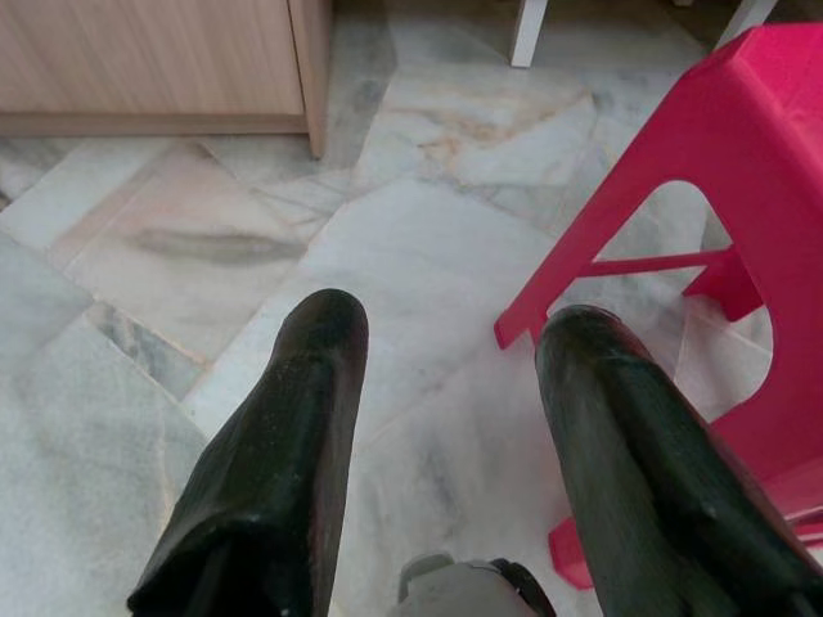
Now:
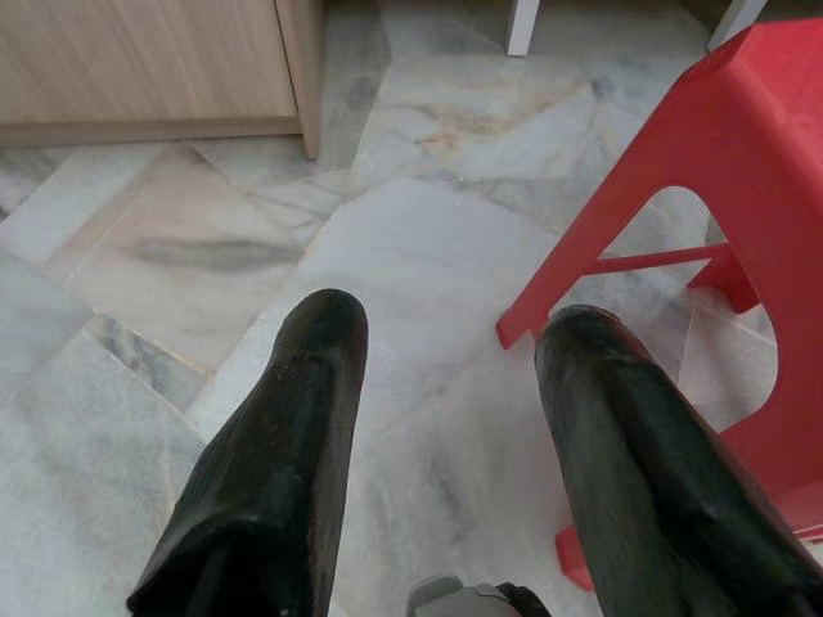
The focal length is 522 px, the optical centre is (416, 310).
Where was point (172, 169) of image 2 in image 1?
[178, 163]
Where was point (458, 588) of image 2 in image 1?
[449, 563]
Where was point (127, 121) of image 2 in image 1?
[136, 113]
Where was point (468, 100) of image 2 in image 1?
[472, 108]
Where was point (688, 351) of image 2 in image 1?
[682, 357]
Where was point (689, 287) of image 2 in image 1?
[684, 294]
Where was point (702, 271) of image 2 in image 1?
[697, 279]
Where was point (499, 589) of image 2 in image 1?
[492, 563]
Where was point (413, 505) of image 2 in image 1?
[407, 500]
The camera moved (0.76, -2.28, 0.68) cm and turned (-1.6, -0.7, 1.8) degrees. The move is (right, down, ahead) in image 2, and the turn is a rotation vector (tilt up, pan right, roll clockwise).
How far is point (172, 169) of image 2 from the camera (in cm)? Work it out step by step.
Same point in image 1: (178, 163)
Lens distortion: small
Without the rotation = (178, 163) rotated by (1.6, 0.7, -1.8) degrees = (179, 156)
Shift in y = 156 − 169 = -13 px
Pixels from centre = 156 − 310 = -154 px
Depth = (focal length × move down − pixels from centre × move ahead) / shift = (522 × (-2.28) − (-154) × 0.68) / (-13) = (-1190.16 − (-104.72)) / (-13) = -1085.44 / (-13) = 83.5 cm
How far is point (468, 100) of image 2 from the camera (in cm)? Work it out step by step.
Same point in image 1: (472, 108)
Lens distortion: small
Without the rotation = (472, 108) rotated by (1.6, 0.7, -1.8) degrees = (472, 89)
Shift in y = 89 − 100 = -11 px
Pixels from centre = 89 − 310 = -221 px
Depth = (focal length × move down − pixels from centre × move ahead) / shift = (522 × (-2.28) − (-221) × 0.68) / (-11) = (-1190.16 − (-150.28)) / (-11) = -1039.88 / (-11) = 94.5 cm
